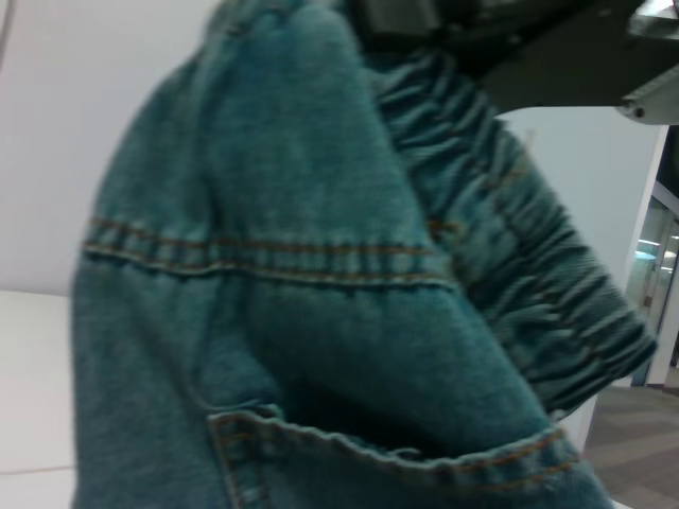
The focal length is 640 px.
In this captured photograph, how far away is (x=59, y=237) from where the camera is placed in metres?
1.002

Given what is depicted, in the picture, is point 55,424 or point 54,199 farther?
point 54,199

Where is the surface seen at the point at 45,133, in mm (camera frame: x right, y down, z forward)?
(-419, -183, 952)

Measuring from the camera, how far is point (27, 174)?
944mm

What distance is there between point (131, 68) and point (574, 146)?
0.678m

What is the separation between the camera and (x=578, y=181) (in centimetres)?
78.1

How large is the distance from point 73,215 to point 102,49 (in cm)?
25.8

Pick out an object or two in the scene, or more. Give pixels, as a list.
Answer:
- gathered waistband [509,276]

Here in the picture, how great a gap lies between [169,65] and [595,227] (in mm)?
720

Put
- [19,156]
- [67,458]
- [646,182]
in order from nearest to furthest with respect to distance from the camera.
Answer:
1. [67,458]
2. [646,182]
3. [19,156]

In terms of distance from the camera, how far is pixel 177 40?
3.557ft

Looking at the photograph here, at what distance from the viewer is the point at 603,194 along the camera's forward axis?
76.2 cm

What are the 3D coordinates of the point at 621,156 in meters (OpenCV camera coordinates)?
(0.334, -0.118, 0.757)

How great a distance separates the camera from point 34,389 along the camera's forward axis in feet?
1.841

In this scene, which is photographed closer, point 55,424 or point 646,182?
point 55,424

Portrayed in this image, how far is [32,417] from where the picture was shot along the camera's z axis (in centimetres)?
49.9

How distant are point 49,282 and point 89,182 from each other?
0.166 metres

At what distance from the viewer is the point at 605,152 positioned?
2.520 ft
